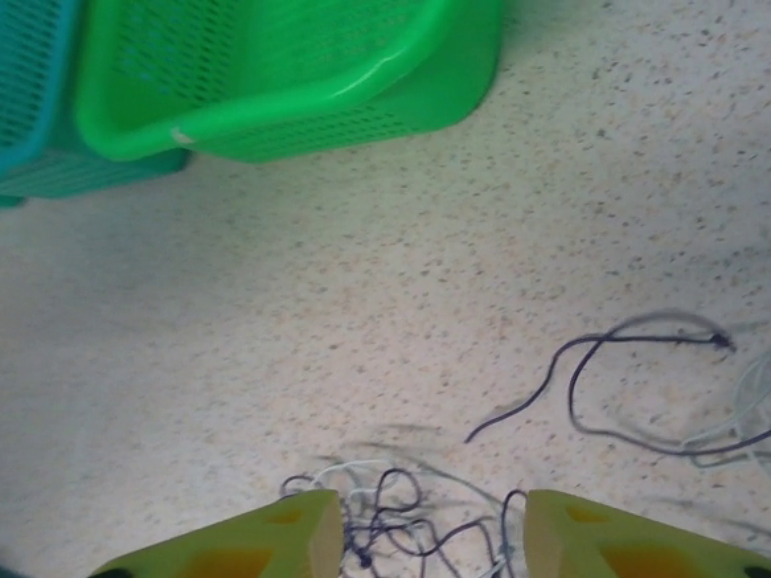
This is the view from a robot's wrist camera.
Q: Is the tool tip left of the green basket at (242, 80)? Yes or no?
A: no
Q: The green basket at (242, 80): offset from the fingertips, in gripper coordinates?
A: 134 millimeters to the left, 65 millimeters up, 340 millimeters forward
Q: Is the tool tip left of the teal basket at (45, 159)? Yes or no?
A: no
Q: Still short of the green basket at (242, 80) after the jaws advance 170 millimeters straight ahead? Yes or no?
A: yes
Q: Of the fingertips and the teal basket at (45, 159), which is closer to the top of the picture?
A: the teal basket at (45, 159)
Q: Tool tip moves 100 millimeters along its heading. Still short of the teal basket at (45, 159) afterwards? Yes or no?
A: yes
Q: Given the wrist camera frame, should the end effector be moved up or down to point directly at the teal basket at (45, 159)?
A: up
